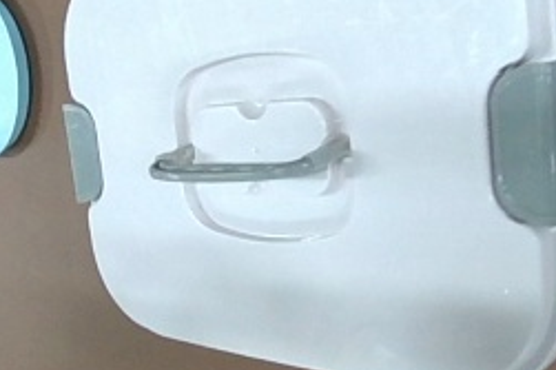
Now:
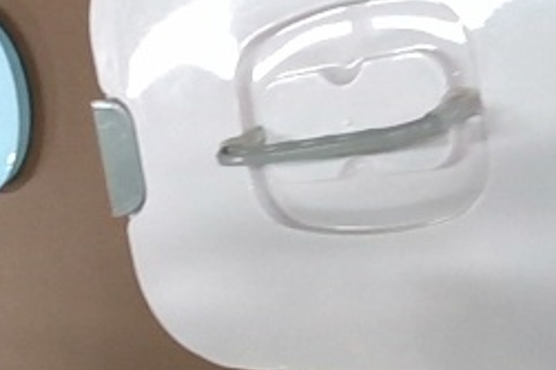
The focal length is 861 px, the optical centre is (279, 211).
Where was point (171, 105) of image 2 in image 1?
[125, 116]
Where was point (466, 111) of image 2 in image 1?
[340, 153]
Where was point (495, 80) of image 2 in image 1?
[360, 132]
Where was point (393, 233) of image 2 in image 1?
[285, 243]
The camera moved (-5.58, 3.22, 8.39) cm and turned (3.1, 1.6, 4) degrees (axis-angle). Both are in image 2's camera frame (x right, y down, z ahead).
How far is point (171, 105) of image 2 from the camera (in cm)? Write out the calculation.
In image 1: (125, 116)
Lens distortion: small
With the camera's turn undone = (125, 116) rotated by (-3.1, -1.6, -4) degrees = (96, 174)
Shift in x = 96 - 171 = -75 px
Pixels from centre = 96 - 279 = -183 px
Depth = (focal length · move right - pixels from centre · move ahead) / shift = (861 · (-5.58) - (-183) · 8.39) / (-75) = (-4804.38 - (-1535.37)) / (-75) = -3269.01 / (-75) = 43.6 cm
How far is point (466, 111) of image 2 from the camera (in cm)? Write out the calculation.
In image 1: (340, 153)
Lens distortion: small
With the camera's turn undone = (340, 153) rotated by (-3.1, -1.6, -4) degrees = (313, 196)
Shift in x = 313 - 466 = -153 px
Pixels from centre = 313 - 279 = 34 px
Depth = (focal length · move right - pixels from centre · move ahead) / shift = (861 · (-5.58) - 34 · 8.39) / (-153) = (-4804.38 - 285.26) / (-153) = -5089.64 / (-153) = 33.3 cm
